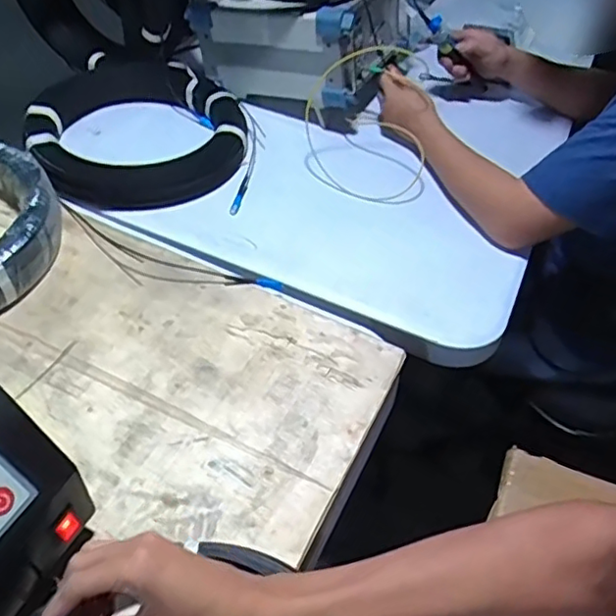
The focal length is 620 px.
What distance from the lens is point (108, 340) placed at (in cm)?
69.1

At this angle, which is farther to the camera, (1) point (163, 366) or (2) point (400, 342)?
(2) point (400, 342)

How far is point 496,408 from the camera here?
1.352 meters

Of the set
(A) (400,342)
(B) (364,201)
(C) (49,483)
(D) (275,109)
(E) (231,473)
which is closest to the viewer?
(C) (49,483)

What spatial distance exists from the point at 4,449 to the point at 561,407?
90.4cm

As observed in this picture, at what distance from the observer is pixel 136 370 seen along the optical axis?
0.668 m

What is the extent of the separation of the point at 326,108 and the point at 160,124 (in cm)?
27.7

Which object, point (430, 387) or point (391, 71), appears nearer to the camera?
point (391, 71)

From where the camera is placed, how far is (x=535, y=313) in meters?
0.998

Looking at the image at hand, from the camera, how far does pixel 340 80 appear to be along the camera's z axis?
100.0 centimetres

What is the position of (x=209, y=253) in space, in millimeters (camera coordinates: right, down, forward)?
(-134, -74, 843)

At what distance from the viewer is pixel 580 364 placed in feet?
3.366

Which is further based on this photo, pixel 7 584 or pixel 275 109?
pixel 275 109

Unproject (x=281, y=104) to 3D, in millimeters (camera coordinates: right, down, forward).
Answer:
(-46, -350, 1065)

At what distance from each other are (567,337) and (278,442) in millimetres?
603

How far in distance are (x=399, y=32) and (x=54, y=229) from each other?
2.517 ft

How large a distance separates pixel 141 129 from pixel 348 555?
1.050 meters

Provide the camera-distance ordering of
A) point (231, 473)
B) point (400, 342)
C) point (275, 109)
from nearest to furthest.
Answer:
point (231, 473), point (400, 342), point (275, 109)

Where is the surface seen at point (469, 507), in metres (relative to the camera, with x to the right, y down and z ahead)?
(0.367, 0.454, 1.410)

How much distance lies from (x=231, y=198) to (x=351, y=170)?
0.201m

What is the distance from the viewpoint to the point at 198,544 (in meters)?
0.526

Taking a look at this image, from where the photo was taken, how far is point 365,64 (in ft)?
3.331

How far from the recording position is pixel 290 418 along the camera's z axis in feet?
2.106
